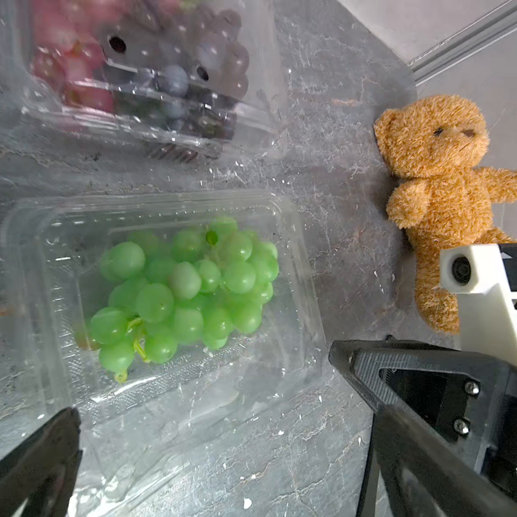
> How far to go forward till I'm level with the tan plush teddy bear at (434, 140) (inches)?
14.0 inches.
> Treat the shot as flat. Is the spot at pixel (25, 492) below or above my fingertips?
Below.
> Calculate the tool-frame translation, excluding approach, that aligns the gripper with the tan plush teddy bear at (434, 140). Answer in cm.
Right: 26.7 centimetres, then up: 3.9 centimetres.
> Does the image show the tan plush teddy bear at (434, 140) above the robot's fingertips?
Yes.
